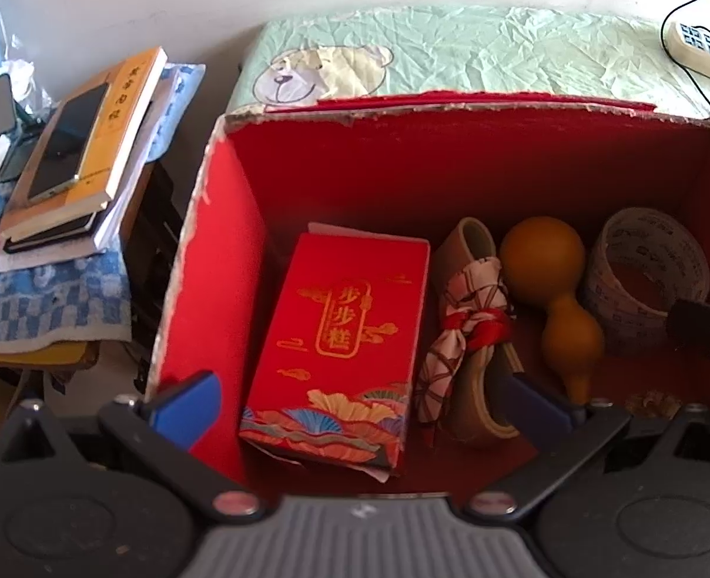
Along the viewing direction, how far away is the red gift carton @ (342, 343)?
I'd say 0.225 meters.
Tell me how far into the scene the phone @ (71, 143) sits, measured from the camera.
It's roughly 0.371 meters from the lens.
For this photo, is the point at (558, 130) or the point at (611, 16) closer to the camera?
That would be the point at (558, 130).
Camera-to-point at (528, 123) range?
The point at (528, 123) sits about 0.197 meters away.
